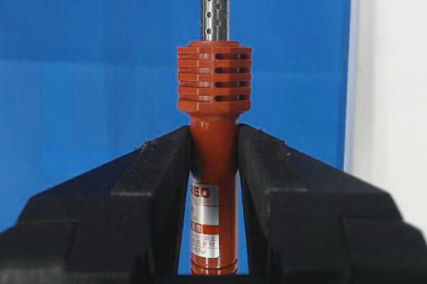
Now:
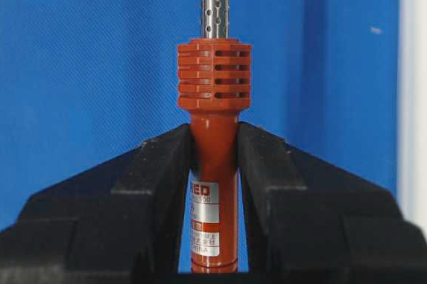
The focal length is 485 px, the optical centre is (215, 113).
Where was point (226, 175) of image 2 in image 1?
moved
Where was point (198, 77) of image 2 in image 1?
moved
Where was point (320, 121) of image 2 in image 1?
out of view
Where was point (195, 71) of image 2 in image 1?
moved
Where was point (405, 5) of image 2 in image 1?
out of view
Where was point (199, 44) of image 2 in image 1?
moved
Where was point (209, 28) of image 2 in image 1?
moved
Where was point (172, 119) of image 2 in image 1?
out of view
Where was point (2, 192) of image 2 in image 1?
out of view
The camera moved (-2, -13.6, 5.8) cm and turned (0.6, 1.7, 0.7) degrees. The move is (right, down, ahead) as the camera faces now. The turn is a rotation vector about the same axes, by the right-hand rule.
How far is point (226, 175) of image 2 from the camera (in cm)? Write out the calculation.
Match in image 1: it moved, so can't triangulate
Estimated depth ~ 15.6 cm
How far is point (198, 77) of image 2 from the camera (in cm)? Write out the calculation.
Match in image 1: it moved, so can't triangulate
Estimated depth ~ 15.5 cm
